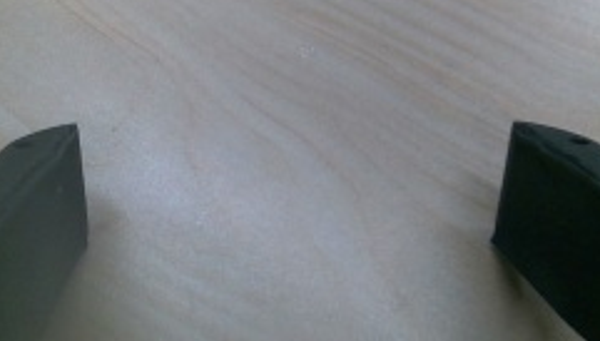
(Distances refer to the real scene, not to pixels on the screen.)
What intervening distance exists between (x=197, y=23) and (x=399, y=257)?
0.223 feet

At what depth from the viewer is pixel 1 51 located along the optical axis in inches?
4.54

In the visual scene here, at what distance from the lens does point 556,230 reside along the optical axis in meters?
0.081

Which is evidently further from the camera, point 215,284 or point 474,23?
point 474,23

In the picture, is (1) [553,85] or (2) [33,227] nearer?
(2) [33,227]

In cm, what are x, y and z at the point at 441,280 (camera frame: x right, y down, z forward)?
(2.5, 2.0, 10.4)

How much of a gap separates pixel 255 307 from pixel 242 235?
0.044ft

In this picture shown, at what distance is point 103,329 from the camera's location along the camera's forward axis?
0.311 feet

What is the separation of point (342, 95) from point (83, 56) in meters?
0.059

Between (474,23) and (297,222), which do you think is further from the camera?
(474,23)

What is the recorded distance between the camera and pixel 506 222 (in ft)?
0.318

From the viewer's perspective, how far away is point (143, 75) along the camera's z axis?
4.57 inches

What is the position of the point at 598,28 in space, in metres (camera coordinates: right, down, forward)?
(0.069, -0.033, 0.131)

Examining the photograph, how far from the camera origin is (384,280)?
0.103 meters

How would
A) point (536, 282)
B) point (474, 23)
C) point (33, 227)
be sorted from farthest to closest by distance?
point (474, 23) → point (536, 282) → point (33, 227)

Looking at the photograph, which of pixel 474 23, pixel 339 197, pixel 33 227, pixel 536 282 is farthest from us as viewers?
pixel 474 23

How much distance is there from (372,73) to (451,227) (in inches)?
1.46

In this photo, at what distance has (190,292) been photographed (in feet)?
0.324

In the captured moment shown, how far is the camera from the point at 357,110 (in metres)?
0.117

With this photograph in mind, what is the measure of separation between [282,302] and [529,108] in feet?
0.221

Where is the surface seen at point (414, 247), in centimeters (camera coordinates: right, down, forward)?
(2.1, 1.4, 10.6)

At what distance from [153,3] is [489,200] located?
0.282 ft

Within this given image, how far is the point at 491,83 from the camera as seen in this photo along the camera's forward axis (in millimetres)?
123
